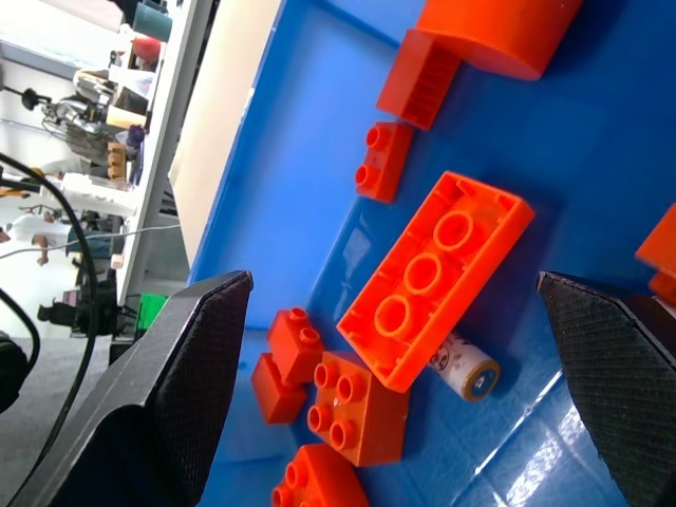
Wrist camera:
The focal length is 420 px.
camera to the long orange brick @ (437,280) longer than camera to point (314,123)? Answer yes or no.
No.
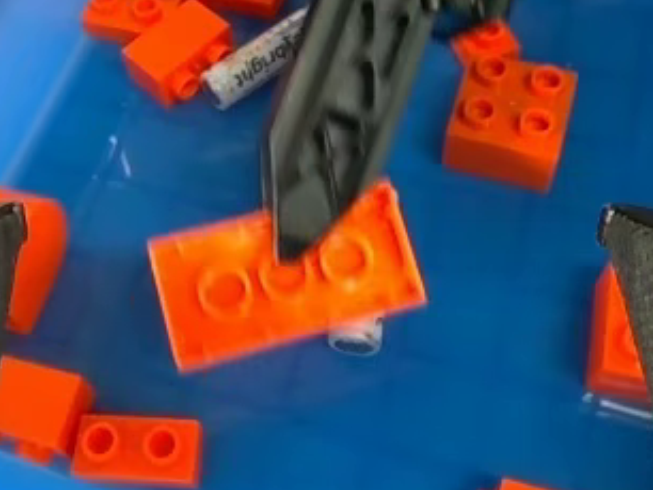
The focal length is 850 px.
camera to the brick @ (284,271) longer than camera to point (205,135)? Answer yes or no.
No.
